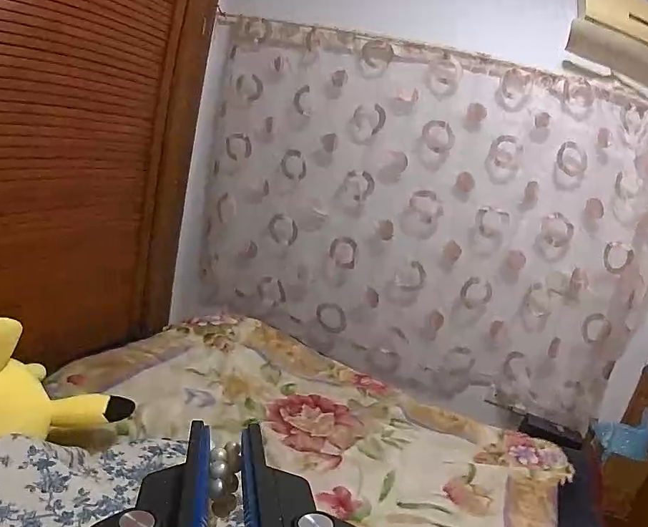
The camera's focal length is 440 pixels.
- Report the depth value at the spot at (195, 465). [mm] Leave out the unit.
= 92
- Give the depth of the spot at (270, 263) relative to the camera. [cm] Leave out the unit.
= 223.2
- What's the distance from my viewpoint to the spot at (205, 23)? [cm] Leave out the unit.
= 202.2
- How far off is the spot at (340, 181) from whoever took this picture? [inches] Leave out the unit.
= 81.8
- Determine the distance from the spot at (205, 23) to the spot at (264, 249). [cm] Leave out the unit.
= 125.2
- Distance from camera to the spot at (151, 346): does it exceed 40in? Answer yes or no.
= yes
